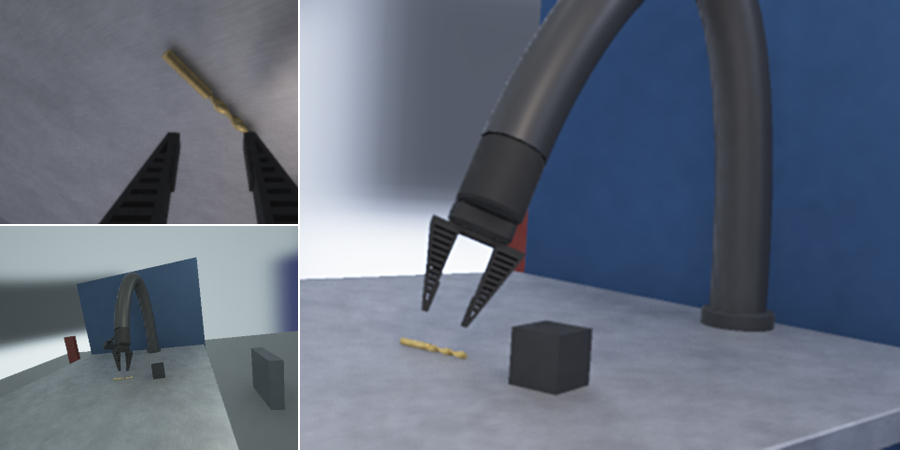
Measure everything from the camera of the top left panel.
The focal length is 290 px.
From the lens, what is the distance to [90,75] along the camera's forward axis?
0.23 meters

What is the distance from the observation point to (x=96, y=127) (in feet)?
0.94

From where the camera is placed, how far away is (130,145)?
11.06 inches

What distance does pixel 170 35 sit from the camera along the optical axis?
15.4cm

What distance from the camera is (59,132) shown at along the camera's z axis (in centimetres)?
33.7

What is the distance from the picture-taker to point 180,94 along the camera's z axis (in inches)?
7.44

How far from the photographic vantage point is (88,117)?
278 mm

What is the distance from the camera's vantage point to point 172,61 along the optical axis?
16.0cm

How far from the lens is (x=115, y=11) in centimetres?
16.1
